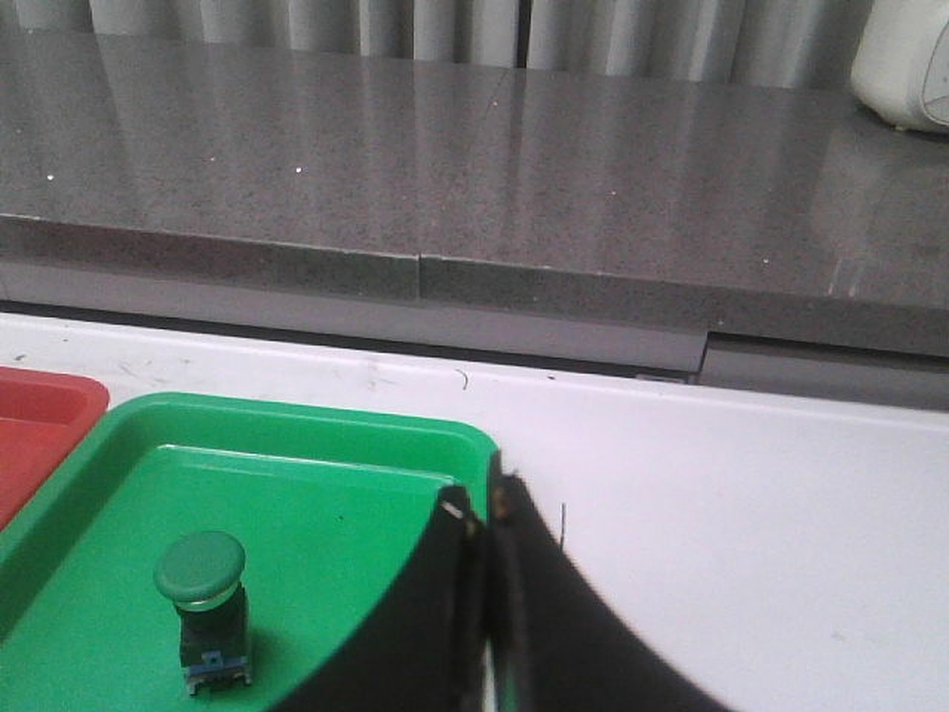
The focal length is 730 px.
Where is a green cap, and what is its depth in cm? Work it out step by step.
Pixel: (199, 570)
Edges: (171, 545), (231, 591)
Size in the image = sqrt((231 - 171)**2 + (591 - 545)**2) = 76 px
Actual size ~ 3.6 cm
Depth = focal length * actual size / size in the image = 730 * 3.6 / 76 = 34.6 cm
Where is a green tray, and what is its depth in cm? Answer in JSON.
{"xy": [328, 493], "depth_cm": 46.8}
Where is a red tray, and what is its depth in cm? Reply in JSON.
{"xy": [48, 408], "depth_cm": 51.1}
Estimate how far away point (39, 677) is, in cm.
35.2
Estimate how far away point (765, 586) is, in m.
0.424
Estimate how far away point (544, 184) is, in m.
0.679
